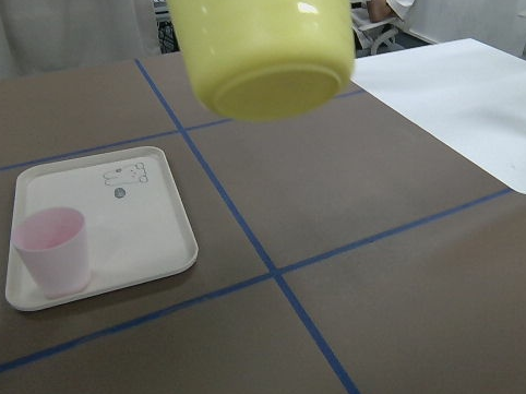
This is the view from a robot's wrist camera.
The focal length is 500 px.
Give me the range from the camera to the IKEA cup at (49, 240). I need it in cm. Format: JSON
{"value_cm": 58.7}
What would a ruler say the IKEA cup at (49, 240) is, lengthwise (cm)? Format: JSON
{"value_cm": 10.1}
